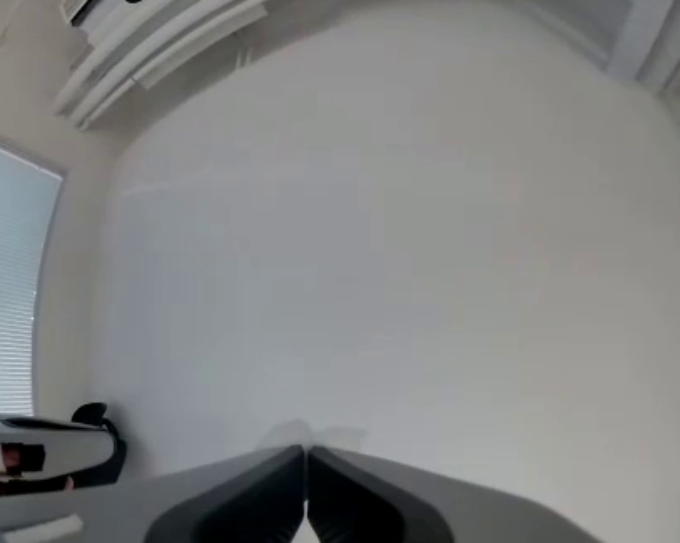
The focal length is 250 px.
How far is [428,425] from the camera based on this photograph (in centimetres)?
48.4

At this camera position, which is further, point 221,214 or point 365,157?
point 221,214

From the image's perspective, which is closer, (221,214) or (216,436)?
(216,436)

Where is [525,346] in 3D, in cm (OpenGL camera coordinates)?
(41.3, -14.6, -48.3)

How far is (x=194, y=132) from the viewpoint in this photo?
1010mm

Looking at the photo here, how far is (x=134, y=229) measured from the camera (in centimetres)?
95.3

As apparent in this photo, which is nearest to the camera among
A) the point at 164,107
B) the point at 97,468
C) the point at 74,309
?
the point at 97,468

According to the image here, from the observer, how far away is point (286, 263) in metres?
0.684

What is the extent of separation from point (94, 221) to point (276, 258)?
126.7 cm

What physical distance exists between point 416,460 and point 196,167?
4.036ft

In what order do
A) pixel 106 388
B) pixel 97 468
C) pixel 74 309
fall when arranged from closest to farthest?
pixel 97 468 < pixel 106 388 < pixel 74 309

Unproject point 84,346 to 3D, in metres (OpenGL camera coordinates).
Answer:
(-1.254, -0.310, -0.840)

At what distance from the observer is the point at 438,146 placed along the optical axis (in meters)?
0.672

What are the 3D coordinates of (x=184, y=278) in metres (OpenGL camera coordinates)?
(-0.530, -0.006, -0.776)

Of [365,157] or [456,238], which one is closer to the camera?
[456,238]

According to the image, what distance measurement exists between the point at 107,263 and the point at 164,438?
2.986 ft

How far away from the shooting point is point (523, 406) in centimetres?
44.5

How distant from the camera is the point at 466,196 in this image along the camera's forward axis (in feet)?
2.007

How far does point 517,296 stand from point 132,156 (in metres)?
1.863

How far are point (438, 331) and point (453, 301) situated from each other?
7.6 cm

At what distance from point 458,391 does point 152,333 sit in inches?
38.82

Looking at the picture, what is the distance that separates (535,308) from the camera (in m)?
0.501

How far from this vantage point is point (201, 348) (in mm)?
681
